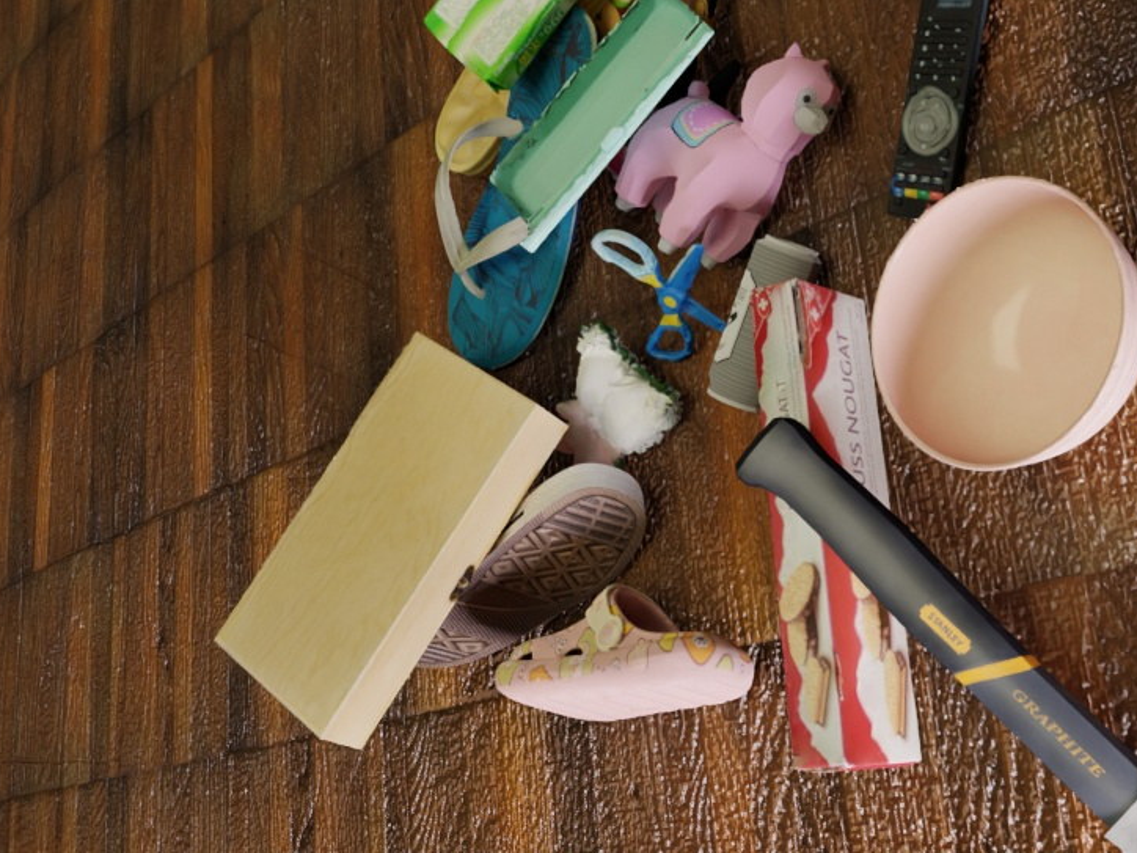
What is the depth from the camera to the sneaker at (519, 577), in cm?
102.8
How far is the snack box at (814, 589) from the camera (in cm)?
82.2
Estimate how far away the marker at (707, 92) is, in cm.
101.0
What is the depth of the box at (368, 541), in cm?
101.3
